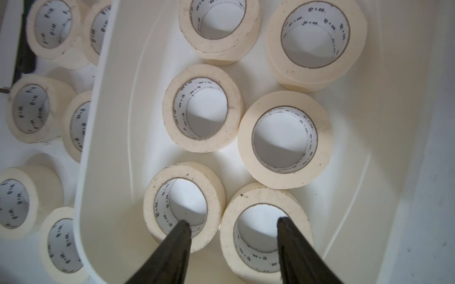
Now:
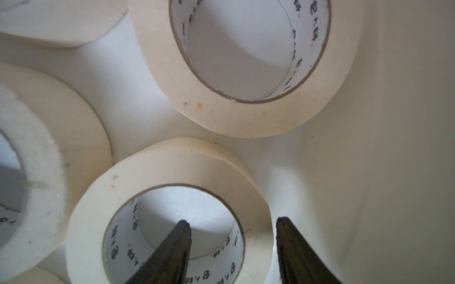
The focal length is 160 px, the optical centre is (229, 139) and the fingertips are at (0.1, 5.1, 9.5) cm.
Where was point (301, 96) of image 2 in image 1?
[340, 62]
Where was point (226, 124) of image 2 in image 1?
[305, 78]
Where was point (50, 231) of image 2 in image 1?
[233, 126]
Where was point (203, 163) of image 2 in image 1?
[295, 95]
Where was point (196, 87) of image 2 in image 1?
[290, 65]
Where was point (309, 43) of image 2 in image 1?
[341, 42]
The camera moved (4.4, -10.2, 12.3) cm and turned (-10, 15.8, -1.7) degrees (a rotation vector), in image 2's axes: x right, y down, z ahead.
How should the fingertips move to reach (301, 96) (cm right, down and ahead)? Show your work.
Same point in image 1: (340, 62)
Lens distortion: small, but non-square pixels can throw off triangulation
Depth ~ 9.2 cm
Right of the camera ~ 4.1 cm
Down from the camera ~ -2.3 cm
From the fingertips = (right, down, depth) - fingertips = (4.1, -2.3, 9.2) - (0.1, 5.1, 9.5) = (4.0, -7.4, -0.3) cm
Between the fingers? no
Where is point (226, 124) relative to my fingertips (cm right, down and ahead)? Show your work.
Same point in image 1: (305, 78)
Lens distortion: small, but non-square pixels can throw off triangulation
Depth ~ 8.9 cm
Right of the camera = (x - centre x) * depth / focal length = (226 - 229) * 8.9 / 160 = -0.2 cm
Down from the camera = (y - centre y) * depth / focal length = (124 - 139) * 8.9 / 160 = -0.8 cm
From the fingertips = (right, down, depth) - fingertips = (-0.2, -0.8, 8.9) - (0.1, 5.1, 9.5) = (-0.3, -5.9, -0.6) cm
Between the fingers? no
